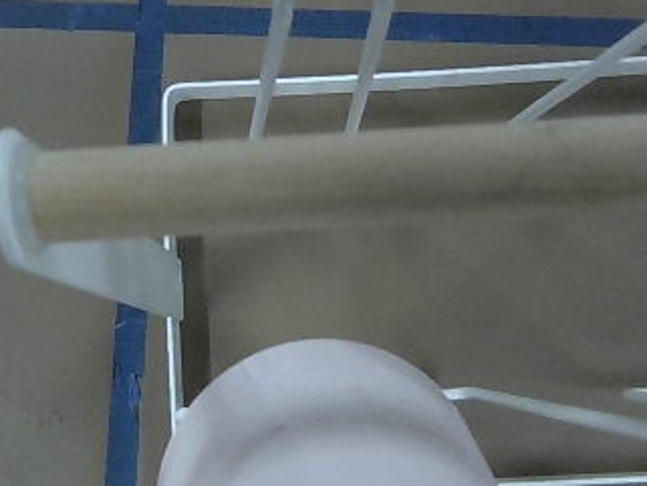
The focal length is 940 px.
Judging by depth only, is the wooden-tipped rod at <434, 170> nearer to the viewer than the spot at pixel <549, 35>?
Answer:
Yes.
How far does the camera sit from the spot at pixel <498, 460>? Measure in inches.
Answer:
11.6in.
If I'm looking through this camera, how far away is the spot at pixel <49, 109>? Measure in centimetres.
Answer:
30.9cm.
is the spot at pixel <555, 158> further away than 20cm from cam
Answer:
No.
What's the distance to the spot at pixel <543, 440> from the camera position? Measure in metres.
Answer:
0.295m.
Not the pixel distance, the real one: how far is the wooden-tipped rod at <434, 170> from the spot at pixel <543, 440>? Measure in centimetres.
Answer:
18.8cm.
